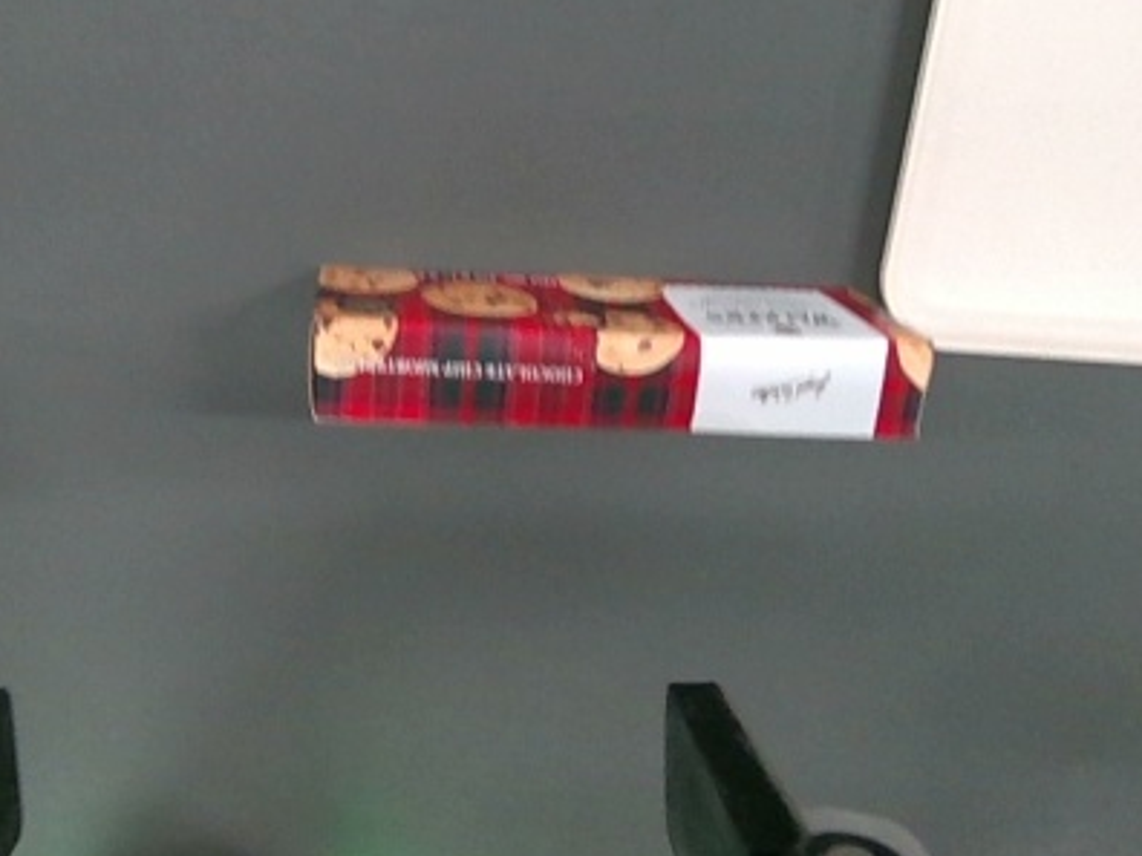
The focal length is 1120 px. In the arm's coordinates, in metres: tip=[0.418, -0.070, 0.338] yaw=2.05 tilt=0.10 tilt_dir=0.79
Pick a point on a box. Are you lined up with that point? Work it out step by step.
Box: pixel (410, 344)
Going straight down, the gripper lands at: (358, 263)
Gap right in the image ≈ 0.020 m
Gap up in the image ≈ -0.016 m
Image right, in the arm's axes = (cos(yaw), sin(yaw)) = (cos(2.05), sin(2.05)) = (-0.461, 0.887)
Image up, in the arm's axes = (-sin(yaw), cos(yaw)) = (-0.887, -0.461)
Move = gap right · image right + gap up · image up = 0.020 · (-0.461, 0.887) + (-0.016) · (-0.887, -0.461) = (0.005, 0.025) m
Target = tip + move = (0.418, -0.070) + (0.005, 0.025) = (0.423, -0.045) m
Length of the move = √(0.005² + 0.025²) = 0.025 m
Lined up (within 0.02 m)? 0.025 ≥ 0.02, so no
